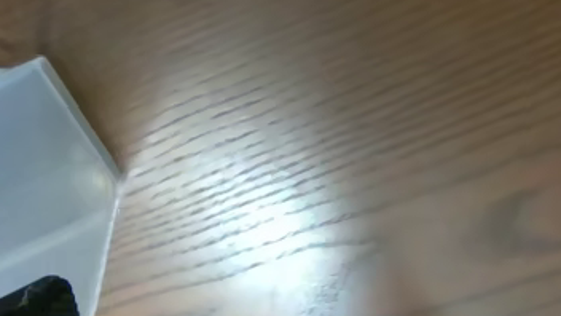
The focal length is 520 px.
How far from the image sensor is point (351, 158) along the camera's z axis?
22.1 cm

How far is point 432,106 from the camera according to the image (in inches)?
8.37

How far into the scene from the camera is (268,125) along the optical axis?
0.212m

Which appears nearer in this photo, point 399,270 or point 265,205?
point 265,205

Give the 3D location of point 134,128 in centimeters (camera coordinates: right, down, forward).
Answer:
(-5.8, -1.2, 21.0)

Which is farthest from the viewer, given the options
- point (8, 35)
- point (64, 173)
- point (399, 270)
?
point (399, 270)

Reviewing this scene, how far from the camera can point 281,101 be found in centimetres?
20.8

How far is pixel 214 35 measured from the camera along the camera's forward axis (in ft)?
0.642

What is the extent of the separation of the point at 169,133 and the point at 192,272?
0.228 feet

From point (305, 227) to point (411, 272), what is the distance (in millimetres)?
60

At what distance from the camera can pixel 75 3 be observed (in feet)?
0.617

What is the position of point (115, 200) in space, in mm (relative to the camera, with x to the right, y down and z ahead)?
(-69, 18, 224)

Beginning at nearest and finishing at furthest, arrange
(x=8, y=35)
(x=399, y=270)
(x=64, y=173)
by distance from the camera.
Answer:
1. (x=8, y=35)
2. (x=64, y=173)
3. (x=399, y=270)

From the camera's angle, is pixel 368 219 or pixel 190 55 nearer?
pixel 190 55

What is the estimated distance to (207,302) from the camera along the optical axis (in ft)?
0.823

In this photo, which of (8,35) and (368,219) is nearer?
(8,35)

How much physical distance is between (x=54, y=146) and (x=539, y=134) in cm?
20.4

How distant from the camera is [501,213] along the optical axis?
0.238 meters

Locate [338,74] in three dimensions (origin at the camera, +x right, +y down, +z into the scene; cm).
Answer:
(2.3, -3.3, 20.5)

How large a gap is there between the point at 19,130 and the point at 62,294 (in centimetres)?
12.8

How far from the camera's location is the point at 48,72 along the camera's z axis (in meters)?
0.199

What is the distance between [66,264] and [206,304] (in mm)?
65

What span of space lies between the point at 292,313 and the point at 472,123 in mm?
125
